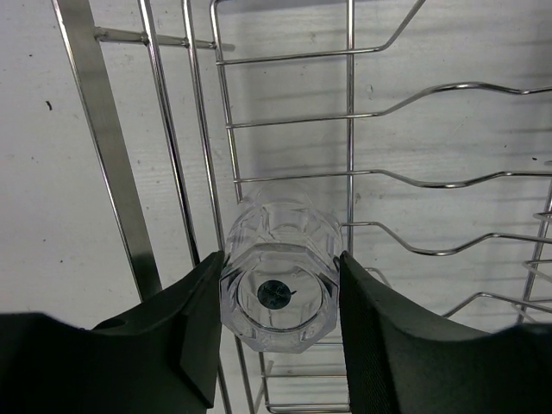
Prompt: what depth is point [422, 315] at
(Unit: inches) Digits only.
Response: 3.0

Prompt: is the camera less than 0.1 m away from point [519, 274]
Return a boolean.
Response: False

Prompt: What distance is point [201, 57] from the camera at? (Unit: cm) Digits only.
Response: 18.4

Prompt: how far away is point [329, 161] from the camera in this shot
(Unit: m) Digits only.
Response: 0.205

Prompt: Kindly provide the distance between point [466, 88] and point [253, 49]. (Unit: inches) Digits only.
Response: 4.7

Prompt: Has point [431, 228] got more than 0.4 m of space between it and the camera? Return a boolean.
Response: False

